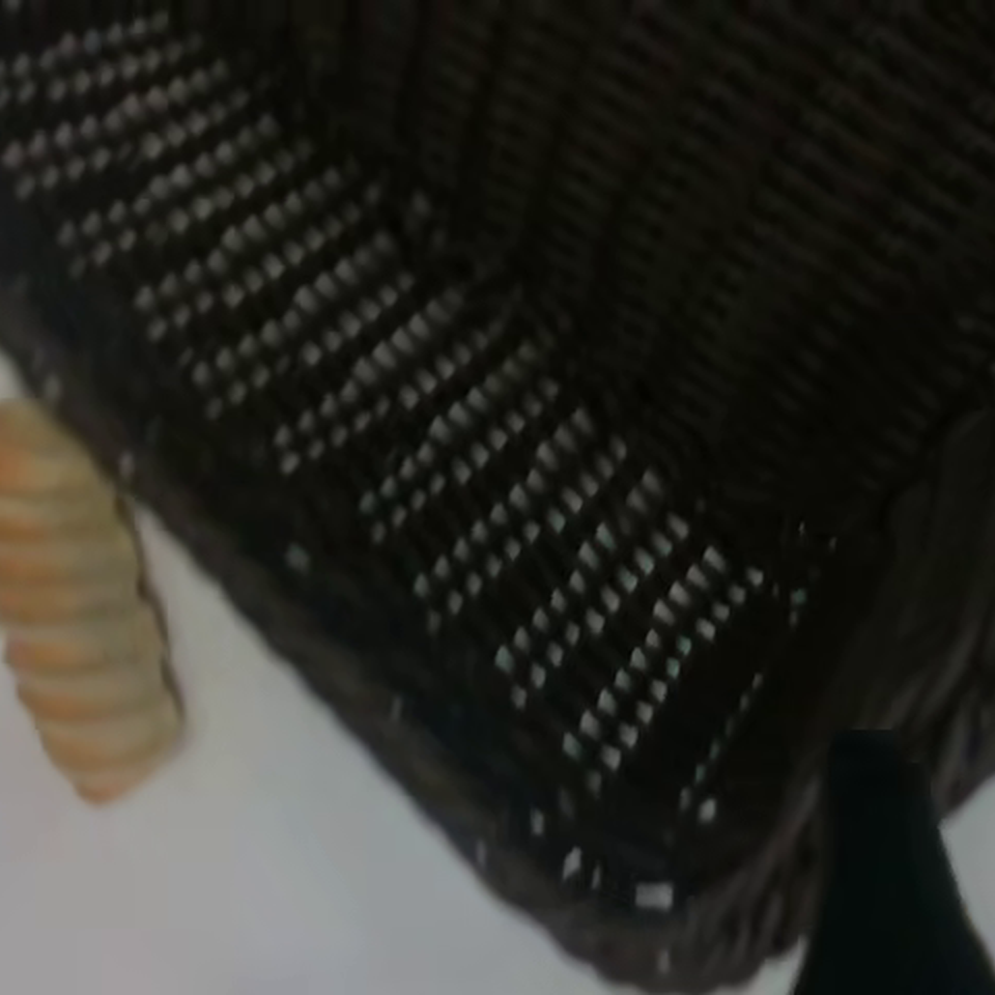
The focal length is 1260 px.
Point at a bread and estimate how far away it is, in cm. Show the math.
Location: (63, 602)
Edge pixels: (6, 401), (132, 785)
Apparent span = sqrt((132 - 6)^2 + (785 - 401)^2) = 404 px
Actual span ≈ 14.7 cm
Depth = focal length * actual span / apparent span = 1260 * 14.7 / 404 = 45.8 cm
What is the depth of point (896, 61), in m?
0.234
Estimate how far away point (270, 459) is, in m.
0.256
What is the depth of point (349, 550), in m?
0.249
